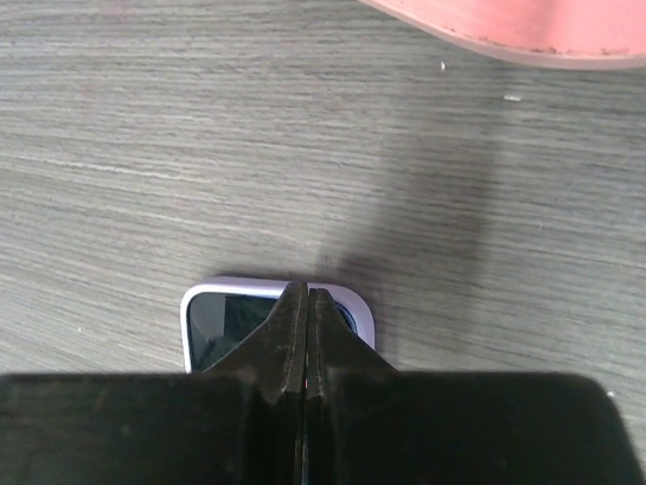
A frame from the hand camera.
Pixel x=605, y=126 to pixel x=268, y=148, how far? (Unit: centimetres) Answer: 10 centimetres
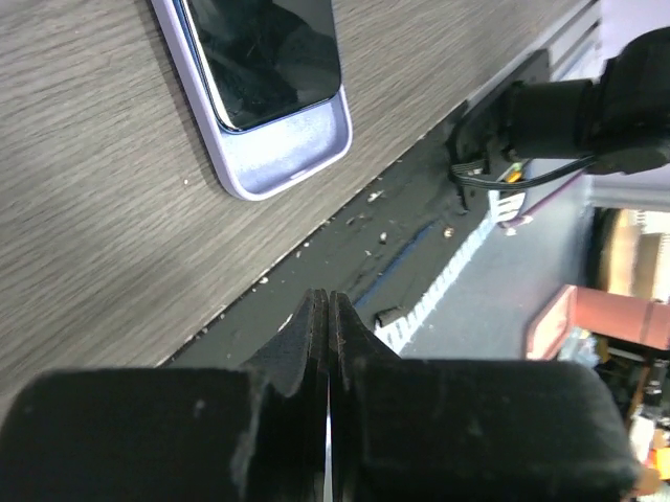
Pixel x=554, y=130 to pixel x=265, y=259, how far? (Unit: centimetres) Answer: 25 centimetres
